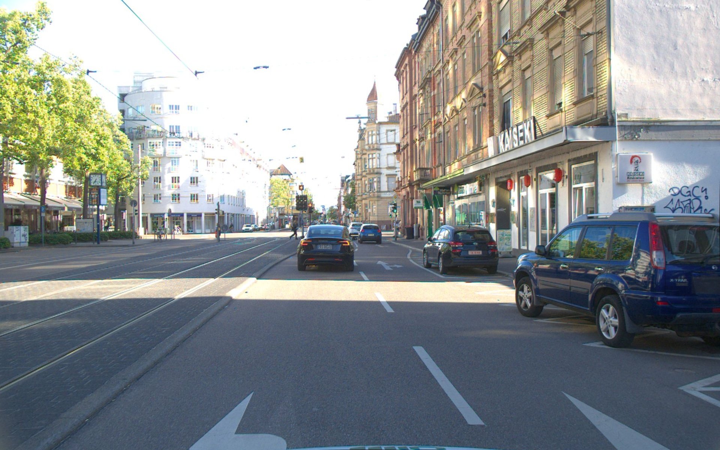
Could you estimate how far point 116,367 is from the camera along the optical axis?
6.29m

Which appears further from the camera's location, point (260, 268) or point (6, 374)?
point (260, 268)

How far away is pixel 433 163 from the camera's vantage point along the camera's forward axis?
147 ft

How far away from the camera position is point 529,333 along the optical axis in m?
8.98

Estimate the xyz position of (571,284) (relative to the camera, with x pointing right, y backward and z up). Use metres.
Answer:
(3.13, -9.24, -0.91)

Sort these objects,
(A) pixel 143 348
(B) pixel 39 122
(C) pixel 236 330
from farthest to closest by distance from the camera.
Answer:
(B) pixel 39 122
(C) pixel 236 330
(A) pixel 143 348

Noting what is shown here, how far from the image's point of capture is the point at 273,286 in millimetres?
14704

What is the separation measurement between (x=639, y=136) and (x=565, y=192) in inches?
148

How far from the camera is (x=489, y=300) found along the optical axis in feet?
42.0

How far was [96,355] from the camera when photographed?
6921 mm

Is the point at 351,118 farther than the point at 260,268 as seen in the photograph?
Yes

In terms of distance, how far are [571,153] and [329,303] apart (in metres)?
11.3

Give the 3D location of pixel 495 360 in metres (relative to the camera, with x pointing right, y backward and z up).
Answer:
(1.50, -6.99, -1.53)

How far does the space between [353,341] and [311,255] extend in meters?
10.7

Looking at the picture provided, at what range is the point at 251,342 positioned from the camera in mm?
7891

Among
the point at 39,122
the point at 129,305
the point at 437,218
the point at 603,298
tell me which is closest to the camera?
the point at 603,298

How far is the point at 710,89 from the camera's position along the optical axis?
56.1 feet

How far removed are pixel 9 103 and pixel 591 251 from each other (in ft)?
126

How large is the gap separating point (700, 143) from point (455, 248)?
743 centimetres

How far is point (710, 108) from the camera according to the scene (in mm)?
17094

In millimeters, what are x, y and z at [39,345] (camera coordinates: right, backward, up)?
(-4050, -7527, -1471)

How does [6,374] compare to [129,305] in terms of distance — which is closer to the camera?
[6,374]

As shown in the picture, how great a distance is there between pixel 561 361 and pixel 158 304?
7.45 meters
